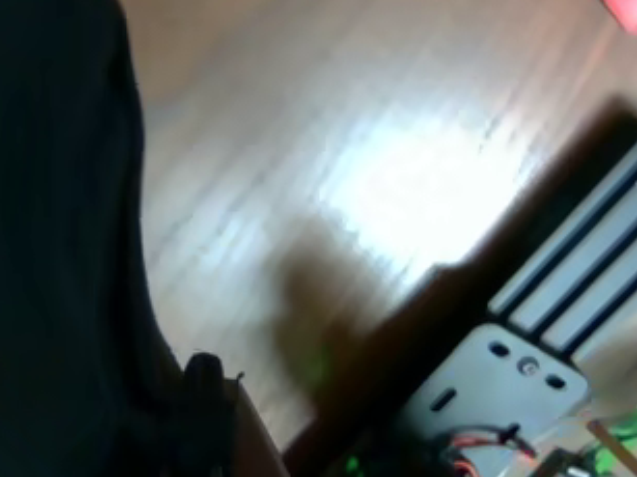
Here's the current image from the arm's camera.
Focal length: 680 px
Between the point at (x=310, y=65) and the point at (x=223, y=351), the greater distance from the camera belongs to the point at (x=223, y=351).
Between the point at (x=459, y=73) and the point at (x=536, y=440), the greater distance from the camera belongs to the point at (x=536, y=440).
Between the point at (x=295, y=220) and the point at (x=52, y=79), the greater distance from the camera belongs to the point at (x=295, y=220).
The point at (x=565, y=208) lies at roughly 31.3 cm from the camera.
The real-world distance between the point at (x=536, y=440) and the point at (x=565, y=208) is approximately 11.4 cm.
